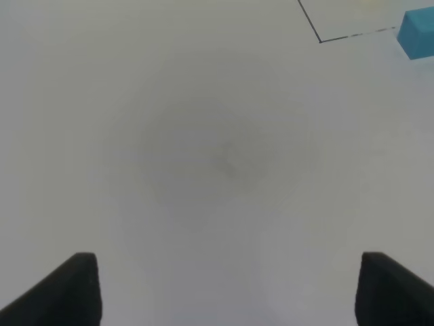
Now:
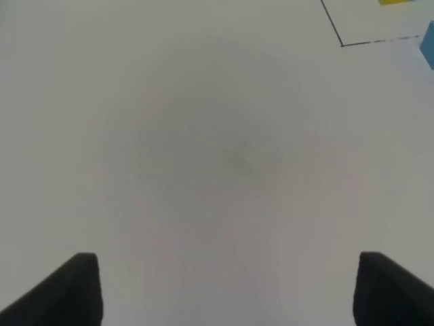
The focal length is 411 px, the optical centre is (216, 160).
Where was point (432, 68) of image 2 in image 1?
[410, 59]
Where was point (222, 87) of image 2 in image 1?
[204, 91]
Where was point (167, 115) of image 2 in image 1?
[150, 123]
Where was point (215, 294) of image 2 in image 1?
[208, 299]
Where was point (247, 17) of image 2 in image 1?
[224, 20]
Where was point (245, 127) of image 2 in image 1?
[229, 129]
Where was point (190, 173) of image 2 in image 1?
[176, 180]
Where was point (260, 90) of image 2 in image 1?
[241, 92]
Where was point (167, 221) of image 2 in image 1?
[156, 229]
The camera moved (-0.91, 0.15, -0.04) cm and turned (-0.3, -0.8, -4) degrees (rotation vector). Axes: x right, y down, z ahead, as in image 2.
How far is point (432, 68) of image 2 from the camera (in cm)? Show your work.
Same point in image 1: (410, 59)
Lens distortion: small
Without the rotation = (410, 59) rotated by (0.3, 0.8, 4) degrees = (424, 70)
Disparity in x = 424 - 432 = -8 px, too small to triangulate
Estimated depth ≈ 47.6 cm
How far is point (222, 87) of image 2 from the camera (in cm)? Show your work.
Same point in image 1: (204, 91)
Lens distortion: small
Without the rotation = (204, 91) rotated by (0.3, 0.8, 4) degrees = (215, 88)
Disparity in x = 215 - 222 = -7 px, too small to triangulate
Estimated depth ≈ 48.1 cm
